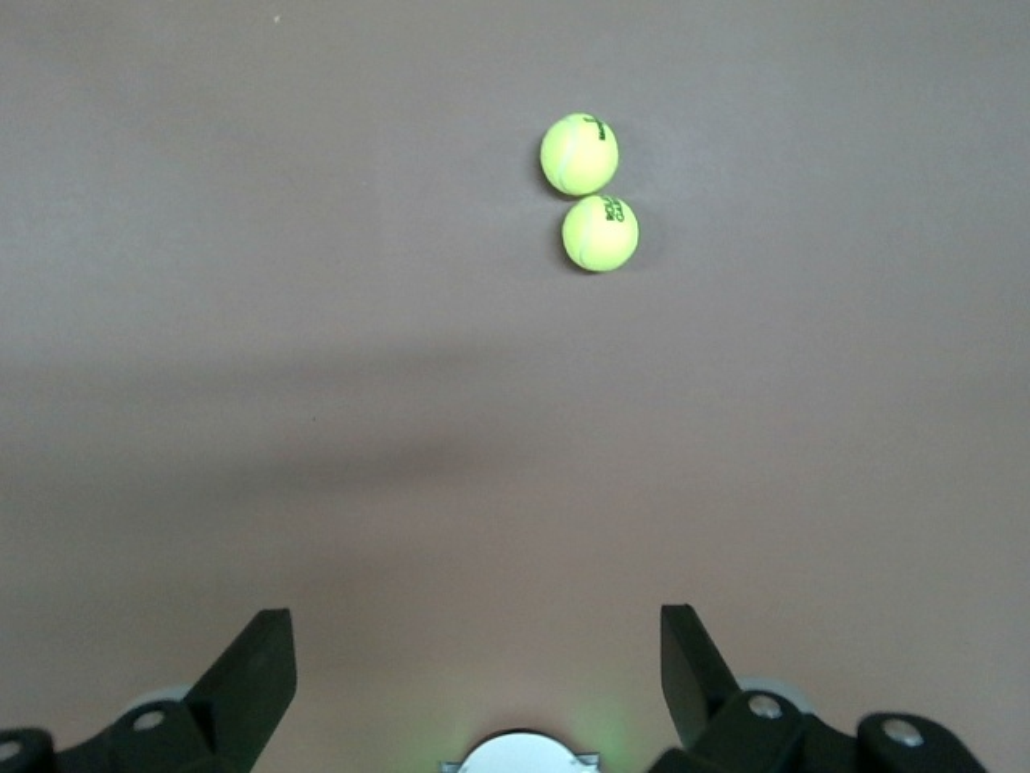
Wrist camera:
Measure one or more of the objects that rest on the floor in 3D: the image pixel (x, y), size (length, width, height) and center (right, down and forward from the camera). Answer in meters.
1. yellow tennis ball: [599, 234]; [0.064, 0.063, 0.064]; [0.075, -0.138, 0.565] m

